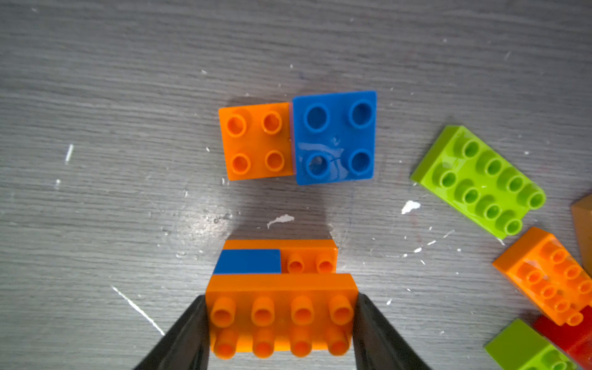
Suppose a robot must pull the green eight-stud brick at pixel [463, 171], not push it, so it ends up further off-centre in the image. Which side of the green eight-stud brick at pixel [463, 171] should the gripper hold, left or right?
Right.
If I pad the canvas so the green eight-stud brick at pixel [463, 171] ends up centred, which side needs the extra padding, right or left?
Right.
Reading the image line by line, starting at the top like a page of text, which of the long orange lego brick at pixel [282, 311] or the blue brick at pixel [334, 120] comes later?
The long orange lego brick.
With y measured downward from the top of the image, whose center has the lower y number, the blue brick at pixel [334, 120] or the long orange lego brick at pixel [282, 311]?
The blue brick.
